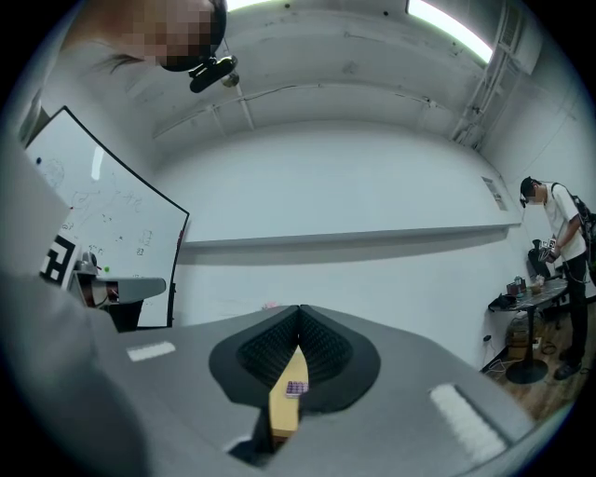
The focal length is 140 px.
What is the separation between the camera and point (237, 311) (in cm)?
85.2

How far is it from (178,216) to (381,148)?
1.92 meters

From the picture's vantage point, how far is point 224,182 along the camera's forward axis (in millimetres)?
1144

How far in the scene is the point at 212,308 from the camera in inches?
34.08

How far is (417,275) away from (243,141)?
2168 millimetres

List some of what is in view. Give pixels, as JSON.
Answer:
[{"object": "calculator", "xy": [296, 387]}, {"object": "person", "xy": [559, 224]}]

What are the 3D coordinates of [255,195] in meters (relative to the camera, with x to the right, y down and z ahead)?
(-0.349, -0.315, 1.036)

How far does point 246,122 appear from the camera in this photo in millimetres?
1445

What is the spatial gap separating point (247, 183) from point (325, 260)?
878 millimetres

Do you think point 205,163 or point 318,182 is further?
point 205,163

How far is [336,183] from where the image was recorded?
1014 mm

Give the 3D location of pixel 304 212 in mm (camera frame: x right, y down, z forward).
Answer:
(28, -154, 930)

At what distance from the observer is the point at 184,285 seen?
37.29 inches

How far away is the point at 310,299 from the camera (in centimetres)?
85.4

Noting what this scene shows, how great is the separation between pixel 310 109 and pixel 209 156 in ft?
4.38

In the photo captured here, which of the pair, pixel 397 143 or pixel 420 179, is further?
pixel 397 143

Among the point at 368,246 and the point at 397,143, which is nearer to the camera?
the point at 368,246

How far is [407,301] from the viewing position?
768 mm
